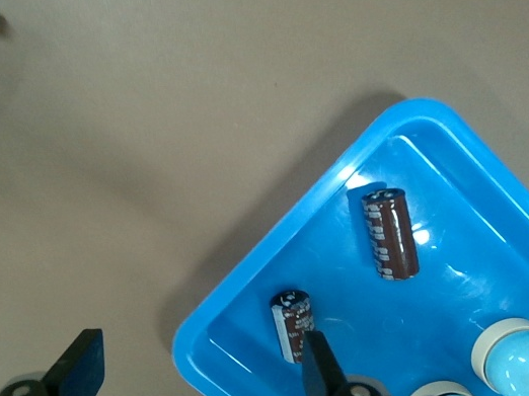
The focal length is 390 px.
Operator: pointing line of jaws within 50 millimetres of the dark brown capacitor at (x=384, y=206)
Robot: nope
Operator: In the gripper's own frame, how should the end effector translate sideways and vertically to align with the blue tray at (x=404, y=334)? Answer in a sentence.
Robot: To line the gripper up with the blue tray at (x=404, y=334) in its own frame, it should move 0.155 metres right and 0.055 metres down.
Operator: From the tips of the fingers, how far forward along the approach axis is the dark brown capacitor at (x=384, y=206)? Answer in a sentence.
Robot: Ignoring sideways offset, the dark brown capacitor at (x=384, y=206) is ahead of the fingertips along the gripper's axis by 0.108 metres.
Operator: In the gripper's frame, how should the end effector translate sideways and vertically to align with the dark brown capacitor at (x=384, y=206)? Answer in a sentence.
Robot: To center the dark brown capacitor at (x=384, y=206) on the tool axis, the gripper moves 0.118 metres right and 0.054 metres up.
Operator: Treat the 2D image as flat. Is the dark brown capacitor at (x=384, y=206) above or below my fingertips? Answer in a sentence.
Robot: In the 2D image, the dark brown capacitor at (x=384, y=206) is above the fingertips.
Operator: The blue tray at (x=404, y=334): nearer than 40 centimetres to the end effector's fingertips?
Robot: yep
